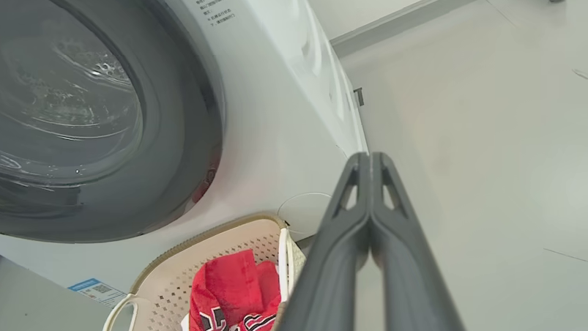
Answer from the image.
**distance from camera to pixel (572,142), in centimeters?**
Around 53.4 centimeters.

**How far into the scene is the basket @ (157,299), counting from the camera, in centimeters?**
Around 63.5 centimeters.

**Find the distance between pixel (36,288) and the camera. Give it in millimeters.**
Around 1098 millimeters.

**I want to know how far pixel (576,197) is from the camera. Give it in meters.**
Around 0.473 meters.

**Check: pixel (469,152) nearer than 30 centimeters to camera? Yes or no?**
No.

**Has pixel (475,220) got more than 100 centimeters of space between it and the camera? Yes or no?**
No.

